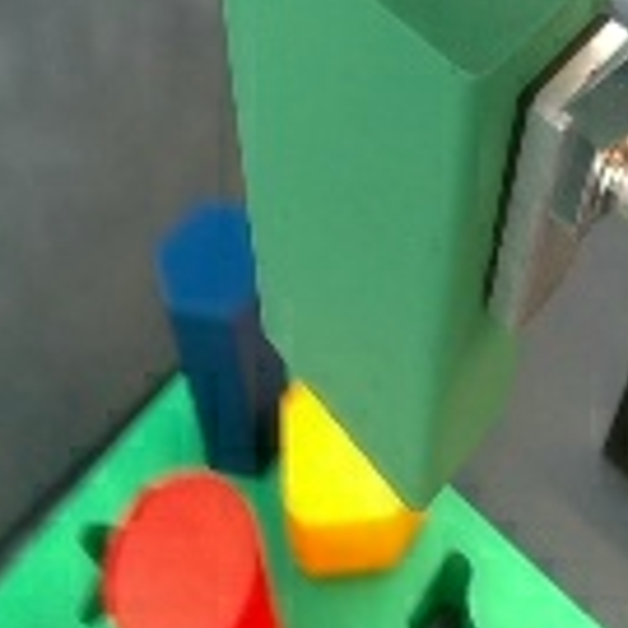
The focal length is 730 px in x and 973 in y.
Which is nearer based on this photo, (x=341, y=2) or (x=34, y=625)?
(x=341, y=2)

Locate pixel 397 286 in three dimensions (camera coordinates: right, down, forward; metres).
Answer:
(0.016, -0.004, 0.142)

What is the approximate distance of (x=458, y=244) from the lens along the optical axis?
4.84 inches

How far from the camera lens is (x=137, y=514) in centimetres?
25.0

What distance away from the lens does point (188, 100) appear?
0.45 m

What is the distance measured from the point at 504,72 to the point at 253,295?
0.650ft

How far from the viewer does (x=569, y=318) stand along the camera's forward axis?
1.511 ft

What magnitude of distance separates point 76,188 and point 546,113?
0.36m

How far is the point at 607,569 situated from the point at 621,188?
0.32 meters

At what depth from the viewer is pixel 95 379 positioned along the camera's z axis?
16.98 inches

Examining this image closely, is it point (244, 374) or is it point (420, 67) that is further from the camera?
point (244, 374)

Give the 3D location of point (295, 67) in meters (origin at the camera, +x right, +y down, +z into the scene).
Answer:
(-0.003, -0.034, 0.135)

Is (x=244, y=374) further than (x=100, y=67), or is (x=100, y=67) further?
(x=100, y=67)

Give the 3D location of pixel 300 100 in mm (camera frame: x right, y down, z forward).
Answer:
(-3, -31, 139)

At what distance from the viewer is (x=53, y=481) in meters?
0.42

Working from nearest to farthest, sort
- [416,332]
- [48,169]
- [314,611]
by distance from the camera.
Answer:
[416,332]
[314,611]
[48,169]

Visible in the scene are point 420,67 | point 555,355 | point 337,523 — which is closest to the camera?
point 420,67

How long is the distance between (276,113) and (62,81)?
0.31 m

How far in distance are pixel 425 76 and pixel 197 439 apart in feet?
0.96

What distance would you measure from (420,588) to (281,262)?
195 millimetres

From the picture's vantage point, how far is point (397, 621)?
12.90 inches

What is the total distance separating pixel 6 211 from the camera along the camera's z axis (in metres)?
0.41

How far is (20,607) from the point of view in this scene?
0.34 m
